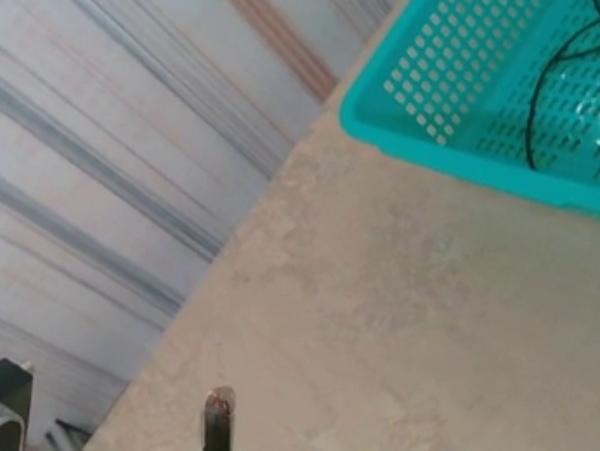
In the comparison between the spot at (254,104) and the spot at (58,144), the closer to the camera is the spot at (58,144).
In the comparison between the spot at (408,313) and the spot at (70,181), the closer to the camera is the spot at (408,313).
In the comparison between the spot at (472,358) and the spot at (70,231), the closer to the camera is the spot at (472,358).
